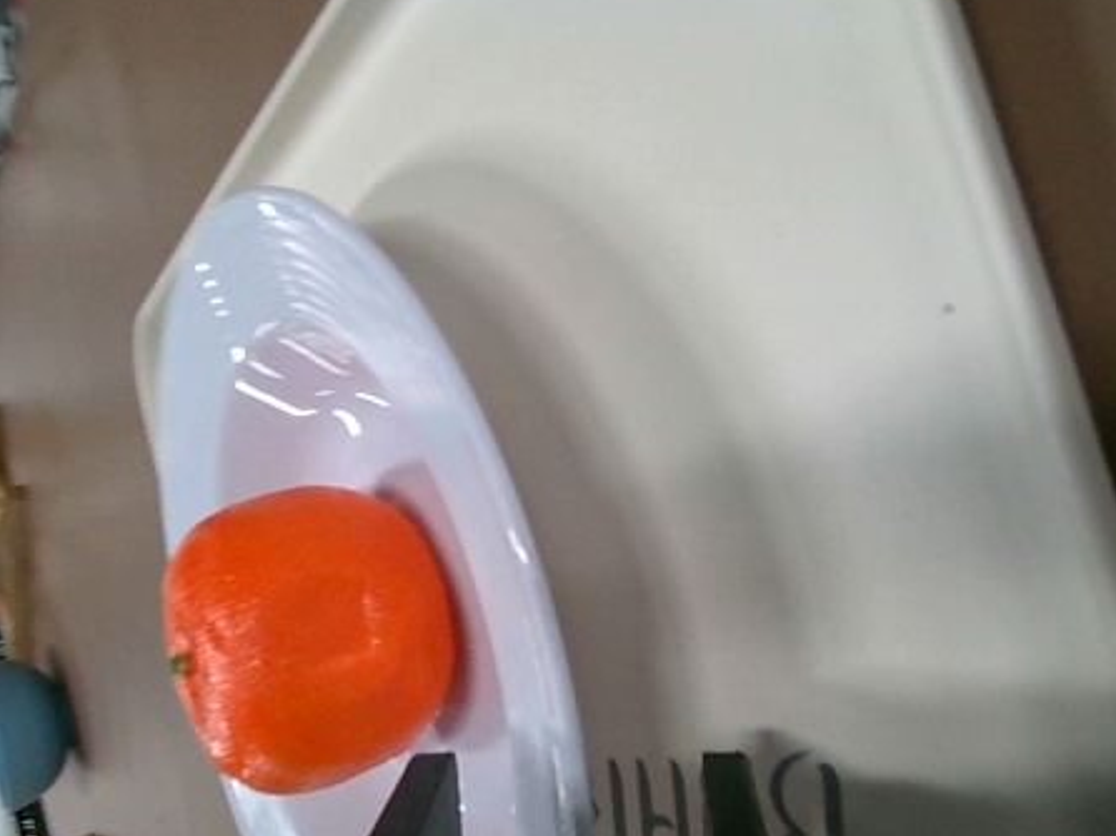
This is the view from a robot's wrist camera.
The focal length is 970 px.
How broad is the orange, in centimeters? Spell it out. Six centimetres.
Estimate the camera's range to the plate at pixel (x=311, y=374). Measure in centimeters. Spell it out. Twenty-five centimetres.
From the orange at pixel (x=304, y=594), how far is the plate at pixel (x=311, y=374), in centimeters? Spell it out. Six centimetres.
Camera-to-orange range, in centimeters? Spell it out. Twenty-one centimetres.
